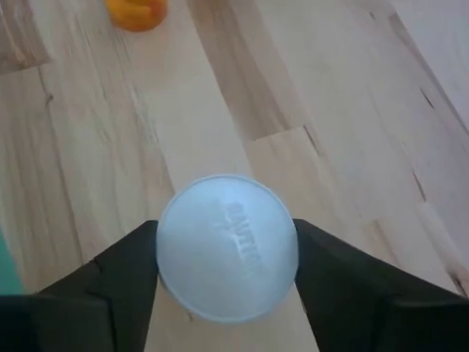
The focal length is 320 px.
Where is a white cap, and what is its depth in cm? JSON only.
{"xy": [227, 238], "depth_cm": 9.2}
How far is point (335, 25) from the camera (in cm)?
20.4
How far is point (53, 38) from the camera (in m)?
0.20
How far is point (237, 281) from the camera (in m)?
0.09
